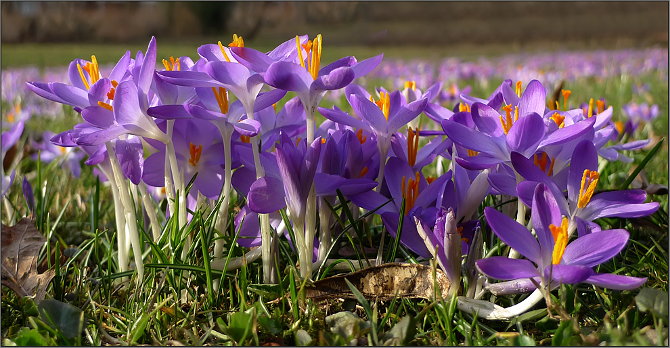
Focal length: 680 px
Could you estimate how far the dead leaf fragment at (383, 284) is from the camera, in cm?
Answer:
29.9cm
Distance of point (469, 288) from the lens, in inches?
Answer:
11.5in
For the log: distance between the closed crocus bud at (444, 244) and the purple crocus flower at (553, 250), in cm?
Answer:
4.3cm
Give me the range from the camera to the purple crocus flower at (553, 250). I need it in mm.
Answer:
262mm
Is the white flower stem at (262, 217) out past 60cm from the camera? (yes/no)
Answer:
no
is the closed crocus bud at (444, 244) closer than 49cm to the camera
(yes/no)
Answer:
yes
